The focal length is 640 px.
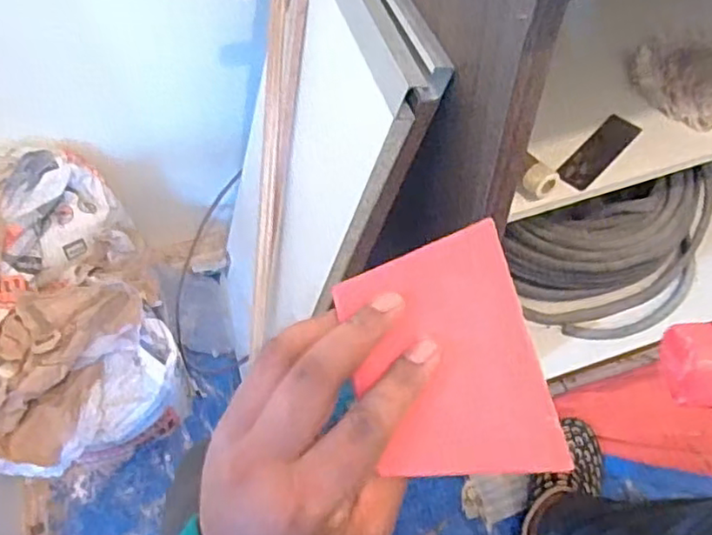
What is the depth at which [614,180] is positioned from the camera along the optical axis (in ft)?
2.454

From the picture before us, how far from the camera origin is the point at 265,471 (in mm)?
249

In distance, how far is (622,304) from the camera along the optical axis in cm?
106.4

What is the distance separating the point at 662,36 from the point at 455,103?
0.485 metres

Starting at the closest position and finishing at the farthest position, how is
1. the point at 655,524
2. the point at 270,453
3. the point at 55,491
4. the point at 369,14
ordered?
the point at 270,453 → the point at 369,14 → the point at 655,524 → the point at 55,491

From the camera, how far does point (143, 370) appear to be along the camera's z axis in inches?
39.43

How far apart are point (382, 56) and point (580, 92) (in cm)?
42.0

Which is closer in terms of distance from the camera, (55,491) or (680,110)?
(680,110)

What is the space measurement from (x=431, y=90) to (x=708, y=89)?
46.9 cm

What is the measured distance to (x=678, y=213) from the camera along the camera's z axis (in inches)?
40.99

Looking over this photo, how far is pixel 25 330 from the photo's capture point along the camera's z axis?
0.899m

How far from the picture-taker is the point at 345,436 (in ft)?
0.824

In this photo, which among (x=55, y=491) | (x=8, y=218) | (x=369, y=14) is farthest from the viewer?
(x=55, y=491)

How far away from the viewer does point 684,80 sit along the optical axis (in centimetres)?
81.9

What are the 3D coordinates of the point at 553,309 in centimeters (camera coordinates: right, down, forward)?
(32.6, 6.9, 105.4)

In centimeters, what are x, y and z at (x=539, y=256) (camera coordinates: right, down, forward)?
(29.2, -1.8, 101.1)

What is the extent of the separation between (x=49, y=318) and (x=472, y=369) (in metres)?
0.792

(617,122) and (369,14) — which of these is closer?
(369,14)

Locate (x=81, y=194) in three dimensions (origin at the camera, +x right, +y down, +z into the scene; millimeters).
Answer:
(-435, -116, 1000)

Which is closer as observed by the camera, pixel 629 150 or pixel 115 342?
pixel 629 150

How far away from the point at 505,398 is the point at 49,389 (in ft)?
2.492

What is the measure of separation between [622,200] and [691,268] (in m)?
0.193

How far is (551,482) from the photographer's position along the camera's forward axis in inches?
38.28
